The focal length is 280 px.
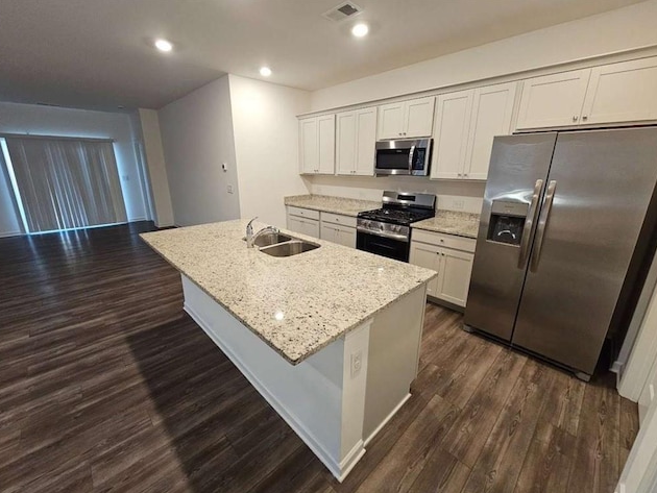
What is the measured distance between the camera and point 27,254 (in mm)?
4698

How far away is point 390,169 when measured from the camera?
3.43 metres

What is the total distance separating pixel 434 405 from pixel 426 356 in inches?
19.6

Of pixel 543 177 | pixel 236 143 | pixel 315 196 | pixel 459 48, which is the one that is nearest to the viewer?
pixel 543 177

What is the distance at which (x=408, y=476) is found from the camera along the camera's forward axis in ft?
4.58

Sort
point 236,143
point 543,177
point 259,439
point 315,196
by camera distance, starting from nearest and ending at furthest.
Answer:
1. point 259,439
2. point 543,177
3. point 236,143
4. point 315,196

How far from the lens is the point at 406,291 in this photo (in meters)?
1.36

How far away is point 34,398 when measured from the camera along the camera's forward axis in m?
1.84

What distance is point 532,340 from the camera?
7.28 feet

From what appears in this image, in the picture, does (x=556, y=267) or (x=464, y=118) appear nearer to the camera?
(x=556, y=267)

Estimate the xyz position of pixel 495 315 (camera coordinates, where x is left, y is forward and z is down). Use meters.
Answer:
(-1.42, 2.38, 0.59)

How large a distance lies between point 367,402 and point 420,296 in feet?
2.15

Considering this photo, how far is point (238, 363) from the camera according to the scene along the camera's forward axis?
7.00 feet

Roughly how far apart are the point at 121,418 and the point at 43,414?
20.1 inches

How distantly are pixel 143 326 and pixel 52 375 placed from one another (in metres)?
0.70

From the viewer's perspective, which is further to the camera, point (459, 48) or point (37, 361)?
point (459, 48)

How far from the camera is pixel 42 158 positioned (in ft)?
19.3

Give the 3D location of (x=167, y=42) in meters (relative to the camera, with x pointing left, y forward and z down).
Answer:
(1.57, 2.69, -1.99)

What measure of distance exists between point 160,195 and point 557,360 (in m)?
7.38

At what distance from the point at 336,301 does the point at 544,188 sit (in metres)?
1.77

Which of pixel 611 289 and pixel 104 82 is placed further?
pixel 104 82

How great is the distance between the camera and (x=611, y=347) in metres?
2.32

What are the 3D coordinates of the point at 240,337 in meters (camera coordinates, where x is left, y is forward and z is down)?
(0.65, 2.04, 0.67)
